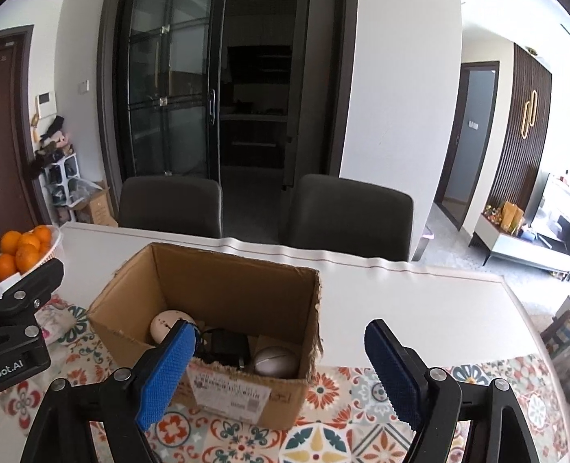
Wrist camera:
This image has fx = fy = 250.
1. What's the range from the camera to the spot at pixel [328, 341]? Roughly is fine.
0.37 meters
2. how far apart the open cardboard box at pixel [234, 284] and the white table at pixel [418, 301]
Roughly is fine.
0.38 meters
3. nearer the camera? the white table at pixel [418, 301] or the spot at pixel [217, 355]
The spot at pixel [217, 355]
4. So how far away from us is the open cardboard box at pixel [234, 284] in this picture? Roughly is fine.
0.32 meters
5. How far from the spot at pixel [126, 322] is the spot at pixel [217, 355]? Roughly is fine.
0.13 meters
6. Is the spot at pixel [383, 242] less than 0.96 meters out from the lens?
Yes
